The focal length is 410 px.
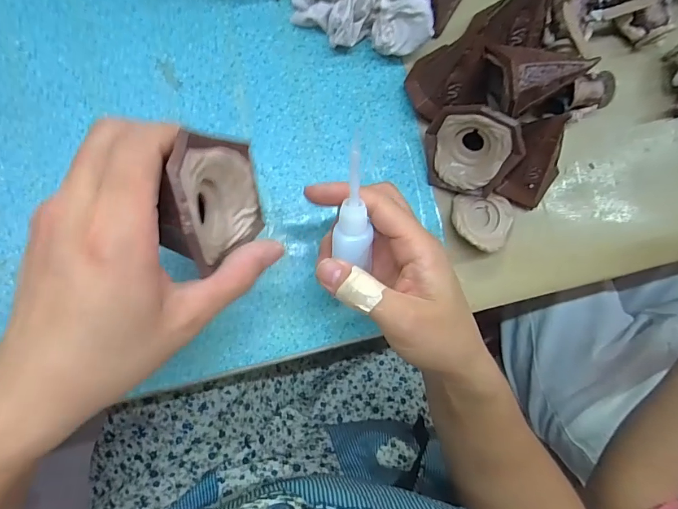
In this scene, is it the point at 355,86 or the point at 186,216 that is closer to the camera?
the point at 186,216

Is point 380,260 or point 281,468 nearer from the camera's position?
point 380,260

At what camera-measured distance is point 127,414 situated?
35.0 centimetres

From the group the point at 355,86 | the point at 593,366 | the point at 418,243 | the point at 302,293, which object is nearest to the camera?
the point at 418,243

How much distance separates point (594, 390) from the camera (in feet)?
1.67

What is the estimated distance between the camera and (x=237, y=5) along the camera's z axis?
32.6cm

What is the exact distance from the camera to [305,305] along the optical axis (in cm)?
30.5

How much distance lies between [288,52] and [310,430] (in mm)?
365

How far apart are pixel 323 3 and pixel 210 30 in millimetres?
86

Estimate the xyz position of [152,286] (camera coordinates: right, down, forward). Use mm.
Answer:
(-75, 13, 157)

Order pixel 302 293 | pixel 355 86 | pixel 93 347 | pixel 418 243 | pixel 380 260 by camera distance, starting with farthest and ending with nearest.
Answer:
pixel 355 86 > pixel 302 293 > pixel 380 260 > pixel 418 243 > pixel 93 347

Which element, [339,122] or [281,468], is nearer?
[339,122]

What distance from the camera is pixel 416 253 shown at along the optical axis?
0.24m

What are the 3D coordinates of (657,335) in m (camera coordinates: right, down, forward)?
(0.370, 0.099, 0.516)

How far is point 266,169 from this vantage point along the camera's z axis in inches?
12.31

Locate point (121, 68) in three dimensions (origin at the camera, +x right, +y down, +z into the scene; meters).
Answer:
(-0.160, -0.134, 0.301)

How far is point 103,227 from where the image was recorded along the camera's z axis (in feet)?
0.47

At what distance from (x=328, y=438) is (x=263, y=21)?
1.256 ft

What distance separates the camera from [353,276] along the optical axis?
23.0 cm

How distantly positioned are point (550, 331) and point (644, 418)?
0.18 meters

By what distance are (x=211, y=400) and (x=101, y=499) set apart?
0.15 m

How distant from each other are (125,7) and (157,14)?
23 millimetres

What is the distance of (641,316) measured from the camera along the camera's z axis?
0.57 meters
